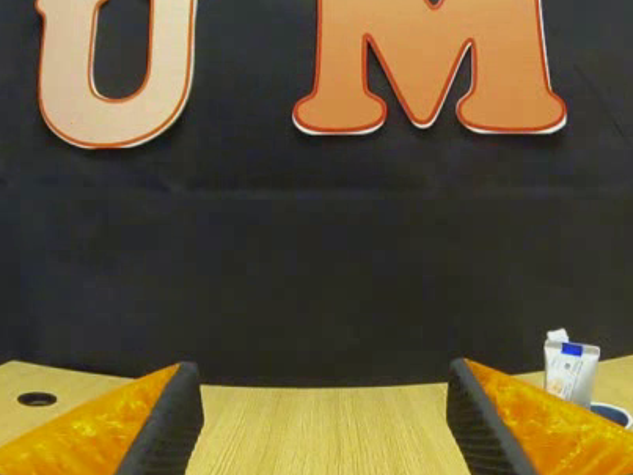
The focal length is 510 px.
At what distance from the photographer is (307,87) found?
0.65m

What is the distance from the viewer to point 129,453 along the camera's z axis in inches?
3.71

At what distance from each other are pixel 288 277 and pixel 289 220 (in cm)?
8.9

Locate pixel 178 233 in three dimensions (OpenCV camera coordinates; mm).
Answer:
(-195, -3, 694)

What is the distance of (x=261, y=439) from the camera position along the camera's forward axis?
1.754 ft

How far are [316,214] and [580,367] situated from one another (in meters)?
0.43

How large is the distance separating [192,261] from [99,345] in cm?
23.4

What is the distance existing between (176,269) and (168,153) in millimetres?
188

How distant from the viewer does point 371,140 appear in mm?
651

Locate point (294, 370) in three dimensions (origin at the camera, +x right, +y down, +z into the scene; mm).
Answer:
(-32, 222, 715)

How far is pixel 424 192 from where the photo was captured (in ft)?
2.16

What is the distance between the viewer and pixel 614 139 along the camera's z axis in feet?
2.06

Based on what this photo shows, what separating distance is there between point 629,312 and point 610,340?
58 millimetres

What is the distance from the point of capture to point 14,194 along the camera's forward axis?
2.319 feet

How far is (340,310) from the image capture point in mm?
693

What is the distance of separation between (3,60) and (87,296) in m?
0.47

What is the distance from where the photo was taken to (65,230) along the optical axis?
2.325ft

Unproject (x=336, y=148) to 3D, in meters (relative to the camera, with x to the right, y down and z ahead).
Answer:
(0.027, -0.133, 0.657)
